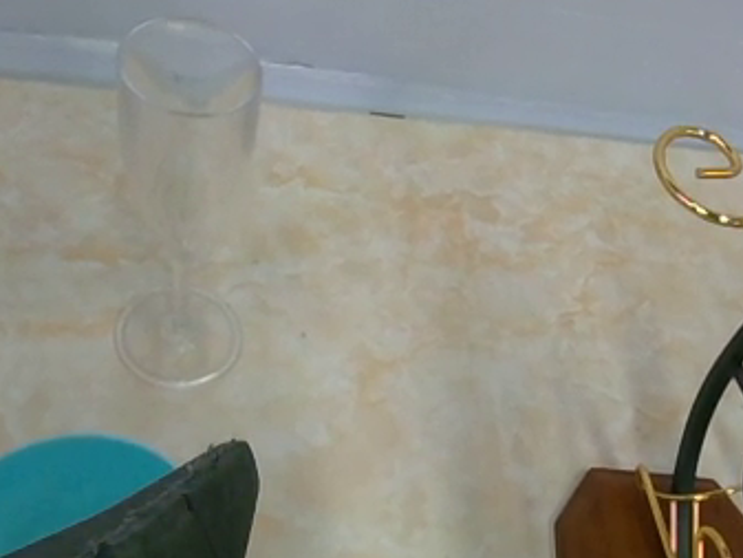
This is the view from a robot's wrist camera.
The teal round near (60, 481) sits 21.5cm from the gripper's fingertips.
